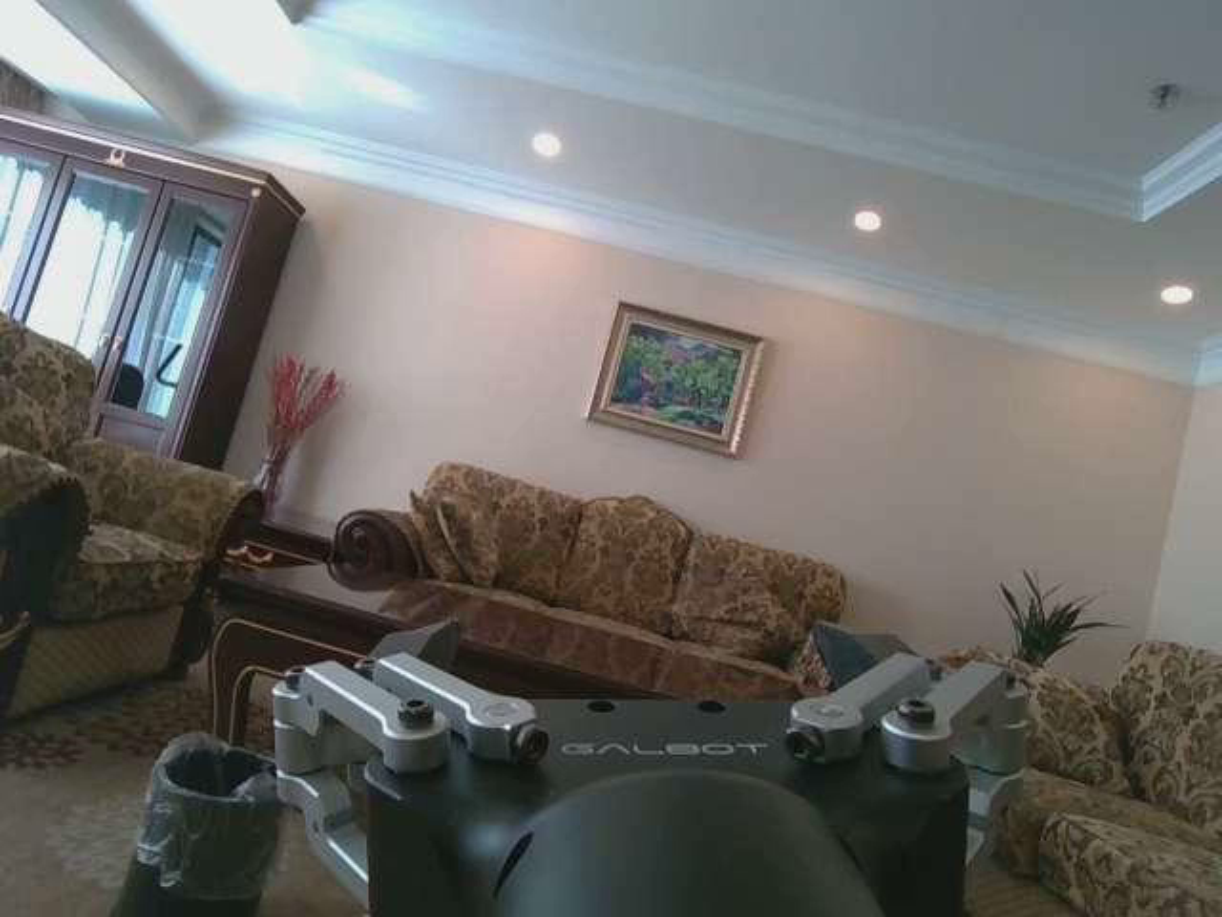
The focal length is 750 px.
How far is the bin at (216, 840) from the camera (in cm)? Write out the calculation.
Actual size ~ 21.6 cm
Edge pixels: (142, 820), (274, 857)
Size in pixels = sqrt((274 - 142)**2 + (857 - 820)**2) = 137 px
Depth = focal length * actual size / size in pixels = 750 * 21.6 / 137 = 118.2 cm
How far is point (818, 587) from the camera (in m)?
3.466
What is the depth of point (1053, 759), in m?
2.252
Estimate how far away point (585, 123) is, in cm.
333.3
